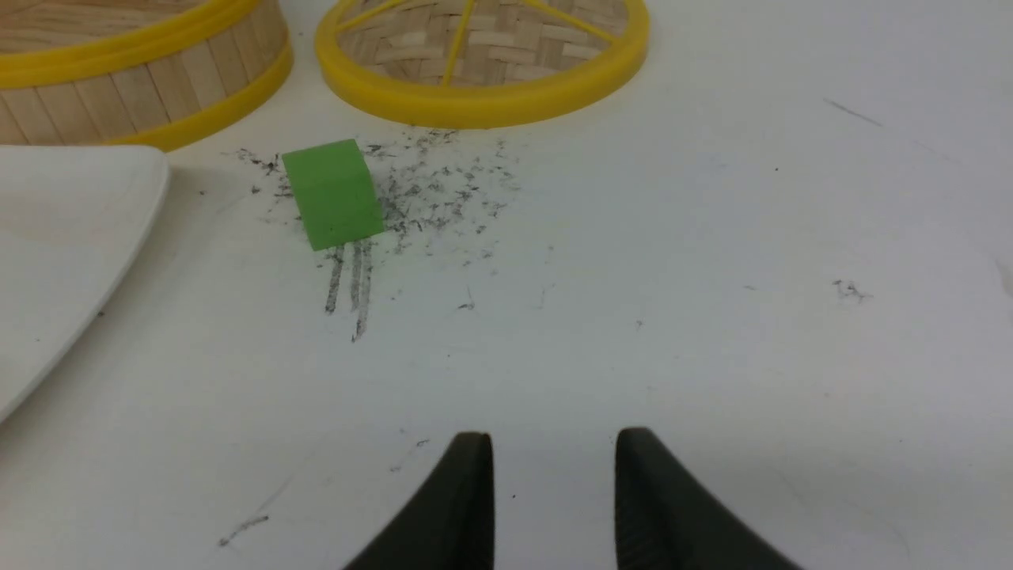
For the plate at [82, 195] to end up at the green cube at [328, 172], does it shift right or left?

Right

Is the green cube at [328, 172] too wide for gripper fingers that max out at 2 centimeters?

Yes

